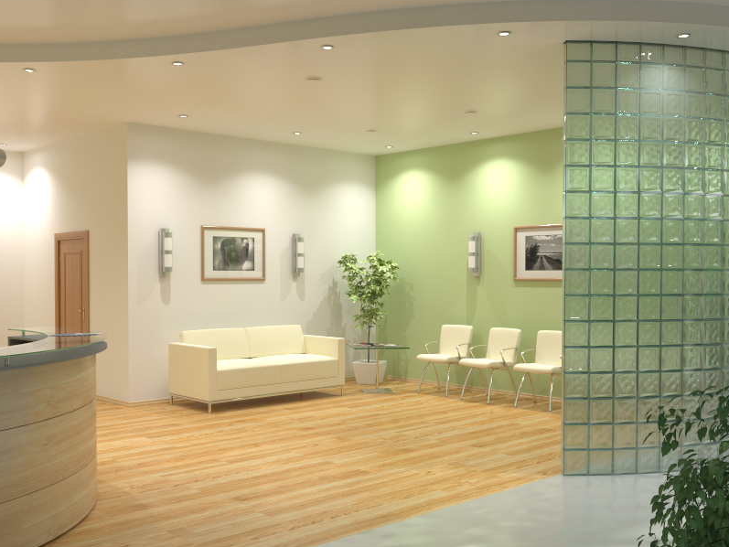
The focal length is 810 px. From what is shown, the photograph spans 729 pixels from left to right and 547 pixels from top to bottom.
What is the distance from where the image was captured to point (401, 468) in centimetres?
651

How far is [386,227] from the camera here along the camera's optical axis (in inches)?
478

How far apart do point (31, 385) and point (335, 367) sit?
19.9 ft

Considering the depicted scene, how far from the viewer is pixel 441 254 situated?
37.3ft

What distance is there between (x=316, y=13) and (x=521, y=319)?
5550 mm

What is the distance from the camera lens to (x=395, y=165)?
39.4 feet

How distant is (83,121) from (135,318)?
2.39m

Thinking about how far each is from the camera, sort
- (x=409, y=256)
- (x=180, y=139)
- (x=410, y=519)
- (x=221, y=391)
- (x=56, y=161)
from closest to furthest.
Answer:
(x=410, y=519), (x=221, y=391), (x=180, y=139), (x=56, y=161), (x=409, y=256)

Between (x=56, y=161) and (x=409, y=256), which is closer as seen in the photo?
(x=56, y=161)

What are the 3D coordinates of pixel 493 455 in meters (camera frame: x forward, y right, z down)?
(7.03, 1.11, 1.57)

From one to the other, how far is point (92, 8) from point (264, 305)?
552 cm

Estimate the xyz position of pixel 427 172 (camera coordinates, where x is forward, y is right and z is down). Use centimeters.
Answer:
(1155, 89, -143)

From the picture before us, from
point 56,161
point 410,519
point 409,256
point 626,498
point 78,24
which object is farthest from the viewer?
point 409,256

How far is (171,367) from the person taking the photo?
956cm

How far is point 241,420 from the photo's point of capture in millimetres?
8611

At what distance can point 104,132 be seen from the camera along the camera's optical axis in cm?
986

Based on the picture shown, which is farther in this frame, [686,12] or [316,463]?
[316,463]

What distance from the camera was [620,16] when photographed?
5.84m

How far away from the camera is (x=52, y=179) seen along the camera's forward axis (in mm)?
10995

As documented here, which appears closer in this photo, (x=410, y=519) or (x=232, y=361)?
(x=410, y=519)

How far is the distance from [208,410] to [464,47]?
16.6 feet

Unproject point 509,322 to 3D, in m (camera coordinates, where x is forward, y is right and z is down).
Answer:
(10.54, 1.87, 0.63)

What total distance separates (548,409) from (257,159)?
4883 millimetres
